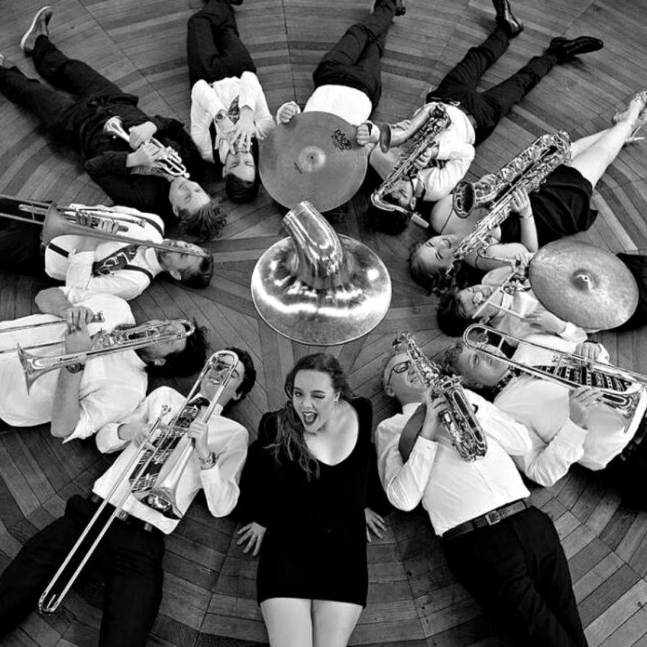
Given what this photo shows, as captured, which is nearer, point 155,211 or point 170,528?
point 170,528

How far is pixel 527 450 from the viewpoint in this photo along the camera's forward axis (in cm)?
285

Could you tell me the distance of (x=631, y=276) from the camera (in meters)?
2.62

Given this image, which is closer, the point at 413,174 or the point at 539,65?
the point at 413,174

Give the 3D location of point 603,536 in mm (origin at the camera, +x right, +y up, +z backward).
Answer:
(1372, -1044, -2982)

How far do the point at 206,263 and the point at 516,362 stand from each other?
171 centimetres

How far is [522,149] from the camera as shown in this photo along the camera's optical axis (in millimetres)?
4113

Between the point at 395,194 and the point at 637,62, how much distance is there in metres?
2.54

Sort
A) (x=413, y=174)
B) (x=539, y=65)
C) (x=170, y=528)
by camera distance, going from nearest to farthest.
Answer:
1. (x=170, y=528)
2. (x=413, y=174)
3. (x=539, y=65)

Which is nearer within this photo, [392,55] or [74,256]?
[74,256]

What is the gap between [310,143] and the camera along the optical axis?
9.99 feet

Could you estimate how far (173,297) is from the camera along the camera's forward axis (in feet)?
11.7

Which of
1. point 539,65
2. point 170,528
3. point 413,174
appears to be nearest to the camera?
point 170,528

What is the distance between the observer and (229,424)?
9.62ft

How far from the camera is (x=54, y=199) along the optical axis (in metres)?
3.76

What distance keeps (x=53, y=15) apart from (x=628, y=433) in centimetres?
466

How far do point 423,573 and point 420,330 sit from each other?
4.33 ft

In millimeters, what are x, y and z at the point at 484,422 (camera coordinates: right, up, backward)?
(738, -454, -2795)

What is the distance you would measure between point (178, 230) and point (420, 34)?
243cm

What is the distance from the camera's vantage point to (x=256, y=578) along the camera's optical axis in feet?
8.64

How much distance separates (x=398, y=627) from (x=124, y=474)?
4.67ft

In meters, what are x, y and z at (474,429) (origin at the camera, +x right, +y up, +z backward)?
(0.64, -0.45, -2.59)

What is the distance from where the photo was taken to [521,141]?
4152 mm
